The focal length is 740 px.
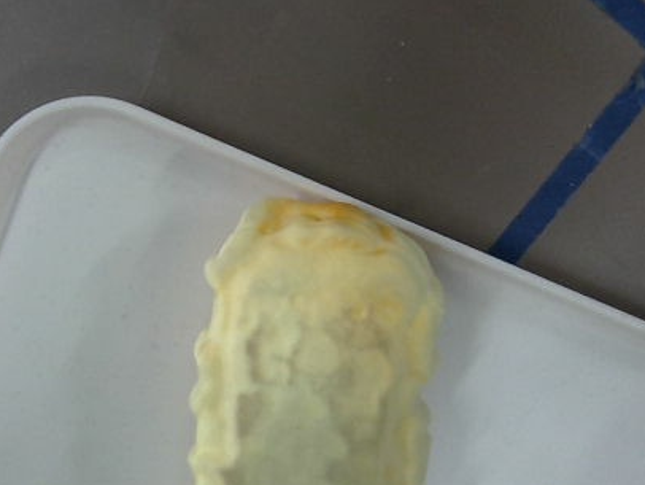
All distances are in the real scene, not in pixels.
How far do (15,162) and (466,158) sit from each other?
0.140 metres

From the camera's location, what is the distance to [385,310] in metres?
0.199

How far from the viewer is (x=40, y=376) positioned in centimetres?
22.9

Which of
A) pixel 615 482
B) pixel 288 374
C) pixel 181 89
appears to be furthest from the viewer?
pixel 615 482

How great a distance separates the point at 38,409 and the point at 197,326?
58 millimetres

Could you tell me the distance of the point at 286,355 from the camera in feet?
0.649

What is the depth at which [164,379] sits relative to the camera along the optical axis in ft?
0.770

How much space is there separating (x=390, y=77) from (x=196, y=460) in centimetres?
12.9

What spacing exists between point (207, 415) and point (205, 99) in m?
0.095

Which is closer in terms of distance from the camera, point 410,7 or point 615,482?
point 410,7

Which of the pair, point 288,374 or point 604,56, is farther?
point 604,56

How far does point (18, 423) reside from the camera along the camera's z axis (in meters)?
0.230

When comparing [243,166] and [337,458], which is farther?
[243,166]

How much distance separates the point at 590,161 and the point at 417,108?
58 millimetres

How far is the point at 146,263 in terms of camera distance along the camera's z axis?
0.229m

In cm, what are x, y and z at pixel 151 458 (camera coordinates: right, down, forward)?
(-5.6, 7.1, 23.8)

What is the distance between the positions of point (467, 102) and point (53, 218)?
0.134m

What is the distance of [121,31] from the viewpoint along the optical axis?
0.219m

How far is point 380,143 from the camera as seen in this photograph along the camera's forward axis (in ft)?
0.768

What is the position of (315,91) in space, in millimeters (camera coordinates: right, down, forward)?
(-2, -47, 229)

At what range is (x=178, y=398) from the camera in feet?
0.775

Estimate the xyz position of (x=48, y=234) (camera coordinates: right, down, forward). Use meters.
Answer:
(-0.085, -0.003, 0.223)

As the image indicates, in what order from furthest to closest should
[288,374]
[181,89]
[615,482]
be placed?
[615,482] → [181,89] → [288,374]
